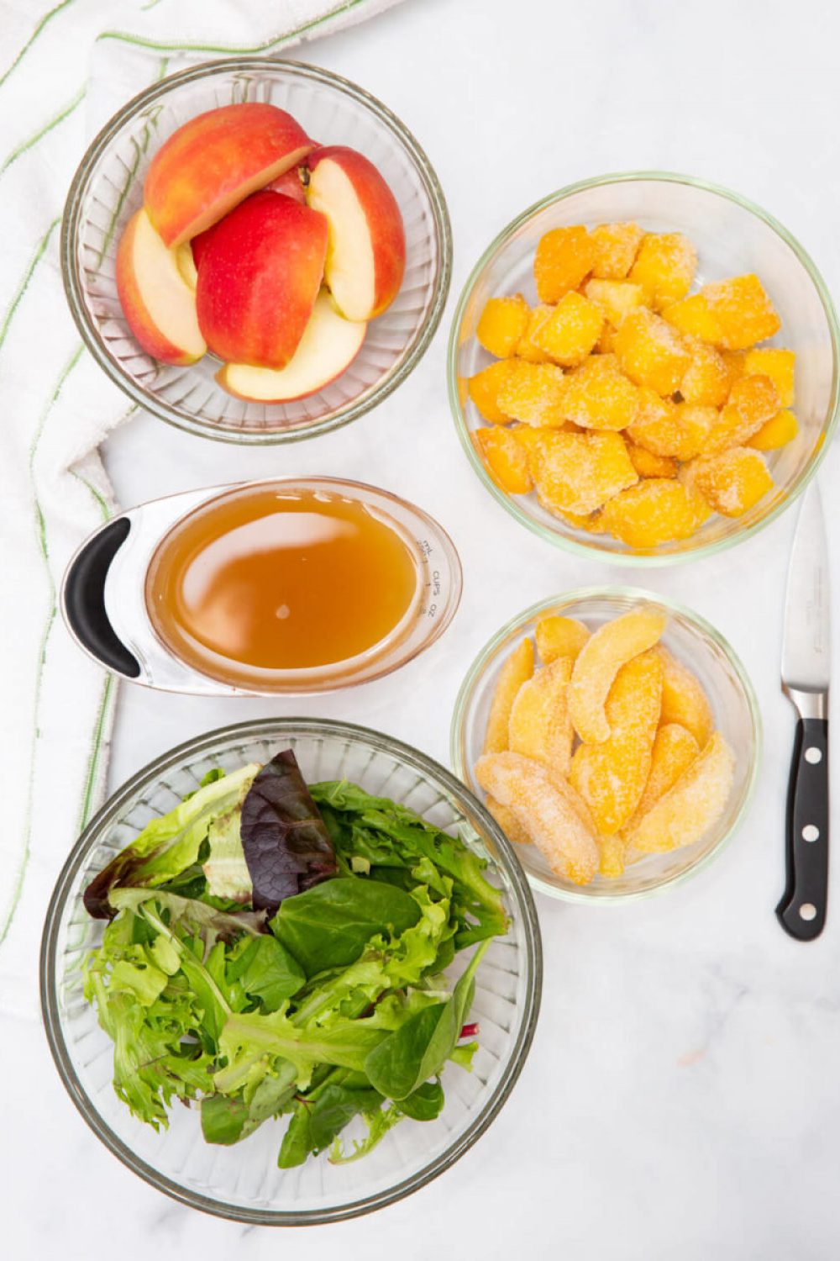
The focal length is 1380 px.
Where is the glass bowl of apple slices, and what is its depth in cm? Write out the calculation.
Pixel: (254, 250)
Edge pixels: (73, 182), (439, 318)
Span in the image = sqrt((439 - 73)^2 + (318 - 182)^2) = 390 px
Real span: about 16.7 cm
Depth = focal length * real span / span in the image = 1380 * 16.7 / 390 = 59.1 cm
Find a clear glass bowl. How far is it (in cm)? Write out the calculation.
Pixel: (256, 1157)
Edge pixels: (244, 1221), (347, 725)
Span in the image = sqrt((347 - 244)^2 + (1221 - 725)^2) = 507 px
Real span: about 21.9 cm
Depth = focal length * real span / span in the image = 1380 * 21.9 / 507 = 59.6 cm
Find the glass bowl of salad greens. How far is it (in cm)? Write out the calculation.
Pixel: (290, 971)
Edge pixels: (176, 1198), (403, 744)
Span in the image = sqrt((403 - 176)^2 + (1198 - 744)^2) = 508 px
Real span: about 20.8 cm
Depth = focal length * real span / span in the image = 1380 * 20.8 / 508 = 56.5 cm
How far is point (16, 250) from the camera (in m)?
0.624
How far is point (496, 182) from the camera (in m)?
0.640
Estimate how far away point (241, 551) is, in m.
0.643
